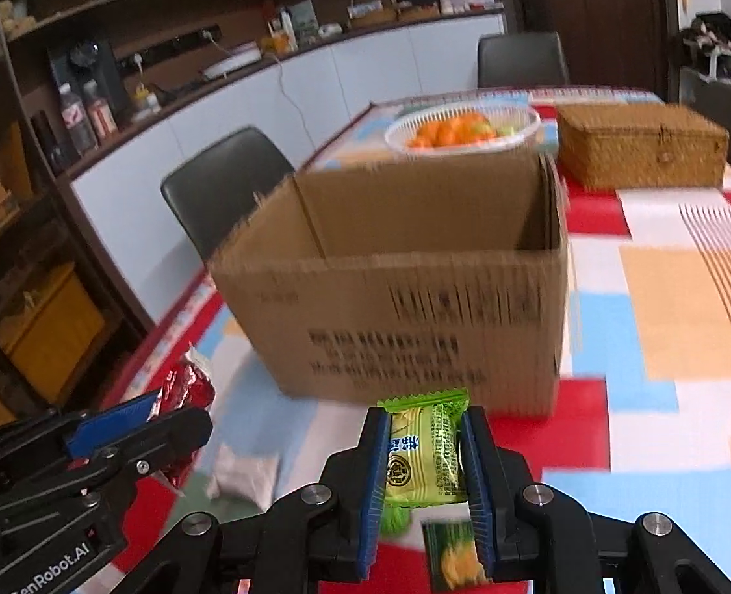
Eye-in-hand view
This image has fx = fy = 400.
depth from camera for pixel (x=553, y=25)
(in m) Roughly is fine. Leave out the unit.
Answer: 1.70
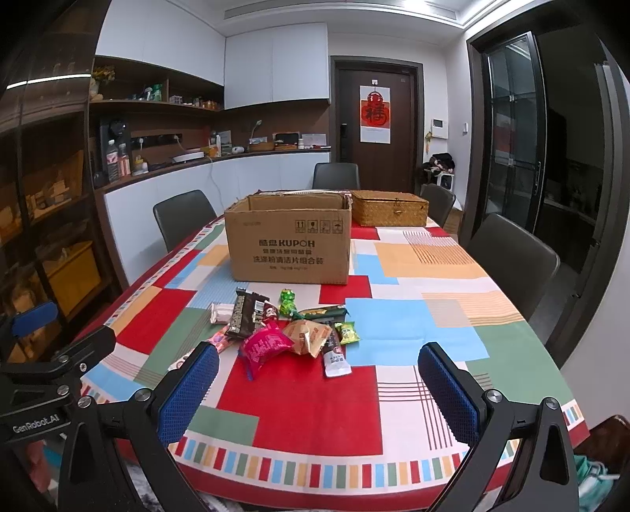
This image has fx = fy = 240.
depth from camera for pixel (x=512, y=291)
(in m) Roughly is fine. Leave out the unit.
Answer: 0.48
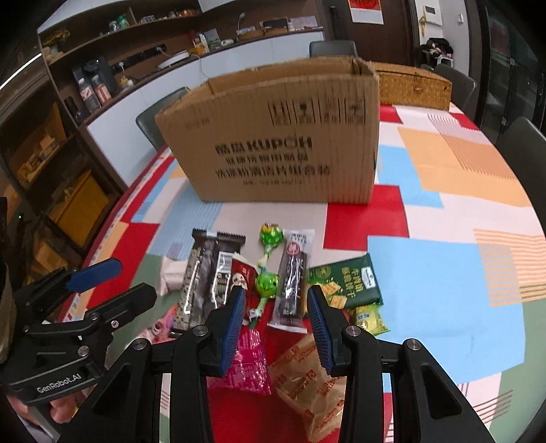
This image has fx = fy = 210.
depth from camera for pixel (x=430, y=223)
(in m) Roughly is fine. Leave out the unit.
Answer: 0.20
